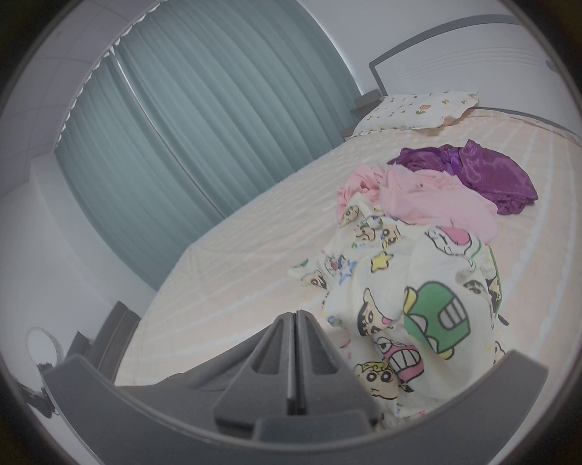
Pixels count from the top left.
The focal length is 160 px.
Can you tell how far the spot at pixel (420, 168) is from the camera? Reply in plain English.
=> The spot at pixel (420, 168) sits 21.6 centimetres from the camera.
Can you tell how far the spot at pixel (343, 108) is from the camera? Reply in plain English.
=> The spot at pixel (343, 108) sits 117.0 centimetres from the camera.
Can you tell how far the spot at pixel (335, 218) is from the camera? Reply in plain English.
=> The spot at pixel (335, 218) sits 35.3 centimetres from the camera.
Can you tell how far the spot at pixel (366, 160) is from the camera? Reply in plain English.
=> The spot at pixel (366, 160) sits 51.3 centimetres from the camera.
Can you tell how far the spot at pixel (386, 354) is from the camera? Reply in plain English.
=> The spot at pixel (386, 354) sits 9.0 centimetres from the camera.
